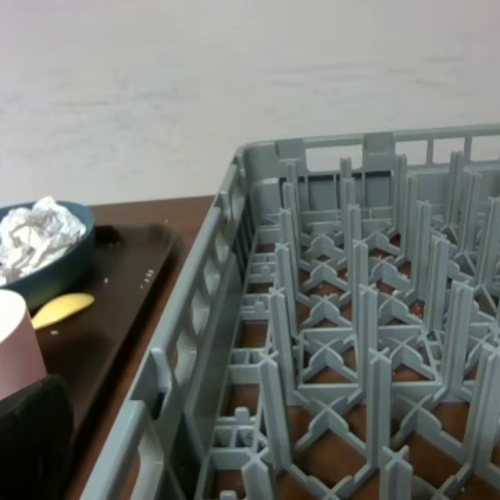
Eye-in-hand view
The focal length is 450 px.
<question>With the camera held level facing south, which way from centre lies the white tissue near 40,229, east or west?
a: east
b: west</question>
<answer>a: east</answer>
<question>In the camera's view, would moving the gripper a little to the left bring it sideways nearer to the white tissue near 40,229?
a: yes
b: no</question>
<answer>a: yes</answer>
